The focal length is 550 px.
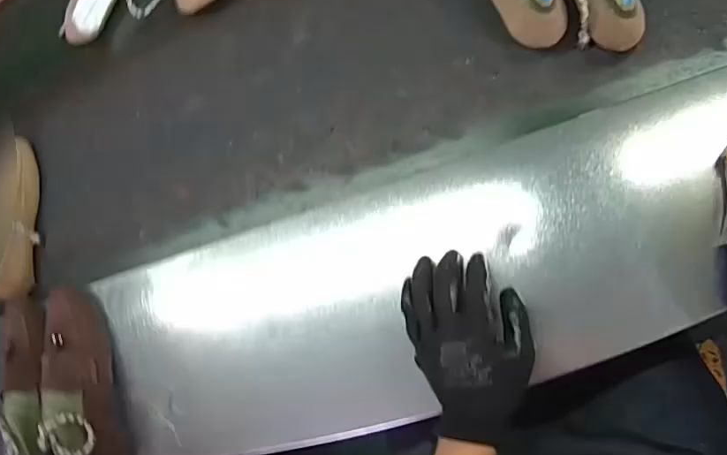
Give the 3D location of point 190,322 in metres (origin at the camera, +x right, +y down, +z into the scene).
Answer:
(-0.189, 0.105, 0.568)

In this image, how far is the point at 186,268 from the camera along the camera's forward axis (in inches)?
22.92

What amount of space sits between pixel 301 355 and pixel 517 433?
0.24m

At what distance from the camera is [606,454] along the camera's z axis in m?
0.48

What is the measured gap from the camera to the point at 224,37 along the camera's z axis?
0.68 metres

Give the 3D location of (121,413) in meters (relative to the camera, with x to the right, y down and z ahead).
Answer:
(-0.293, 0.228, 0.585)

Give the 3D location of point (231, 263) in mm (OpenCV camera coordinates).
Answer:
(-141, 39, 568)

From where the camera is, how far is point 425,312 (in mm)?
467

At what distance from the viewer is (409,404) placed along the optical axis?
19.66 inches

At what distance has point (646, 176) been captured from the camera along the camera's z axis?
464mm

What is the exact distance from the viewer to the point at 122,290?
0.60 meters

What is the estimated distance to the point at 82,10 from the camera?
703 millimetres

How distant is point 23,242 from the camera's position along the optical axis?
0.68 m
